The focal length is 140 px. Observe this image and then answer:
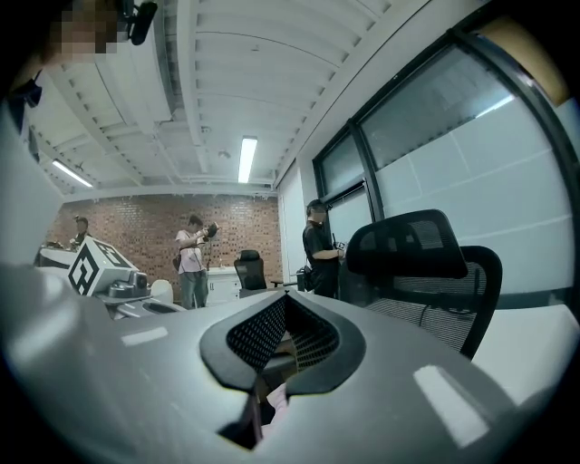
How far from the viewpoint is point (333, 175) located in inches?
77.55

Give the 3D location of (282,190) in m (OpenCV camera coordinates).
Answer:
(-0.158, -0.795, 3.091)

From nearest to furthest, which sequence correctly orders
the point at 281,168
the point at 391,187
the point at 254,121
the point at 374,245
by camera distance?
1. the point at 374,245
2. the point at 391,187
3. the point at 254,121
4. the point at 281,168

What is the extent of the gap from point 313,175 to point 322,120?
0.902 meters

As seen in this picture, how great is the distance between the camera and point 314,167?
2274 millimetres

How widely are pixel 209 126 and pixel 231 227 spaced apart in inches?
79.60

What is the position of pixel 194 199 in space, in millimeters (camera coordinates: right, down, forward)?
(-2143, -572, 2702)

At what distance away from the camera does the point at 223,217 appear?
2.884 meters

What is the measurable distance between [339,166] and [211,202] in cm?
271.5

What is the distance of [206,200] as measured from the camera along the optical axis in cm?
280.1

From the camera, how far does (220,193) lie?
2.909m

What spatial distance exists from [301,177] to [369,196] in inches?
46.64

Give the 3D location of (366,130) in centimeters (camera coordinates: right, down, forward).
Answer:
(95.1, -116.8, 134.1)

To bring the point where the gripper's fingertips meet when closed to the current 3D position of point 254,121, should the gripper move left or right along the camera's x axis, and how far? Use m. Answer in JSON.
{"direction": "left", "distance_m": 0.502}

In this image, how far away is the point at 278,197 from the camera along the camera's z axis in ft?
11.001

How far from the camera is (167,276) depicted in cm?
219.6

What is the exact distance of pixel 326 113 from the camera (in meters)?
1.397

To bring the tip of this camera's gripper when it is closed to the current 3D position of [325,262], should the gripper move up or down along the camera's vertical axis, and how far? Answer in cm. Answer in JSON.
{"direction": "down", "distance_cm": 31.4}

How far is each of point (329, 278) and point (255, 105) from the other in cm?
226.0

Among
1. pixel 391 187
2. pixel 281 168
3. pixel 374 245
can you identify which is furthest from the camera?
pixel 281 168

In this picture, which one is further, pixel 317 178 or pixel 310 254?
pixel 317 178

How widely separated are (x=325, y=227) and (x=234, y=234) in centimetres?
198.5

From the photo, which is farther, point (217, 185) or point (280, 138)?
point (217, 185)

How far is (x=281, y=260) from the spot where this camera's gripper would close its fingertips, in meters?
3.195

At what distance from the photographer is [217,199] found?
2.907 meters

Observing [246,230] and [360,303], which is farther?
[246,230]

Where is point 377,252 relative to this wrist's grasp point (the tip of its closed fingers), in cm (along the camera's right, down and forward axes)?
(27.2, 2.9, 25.7)
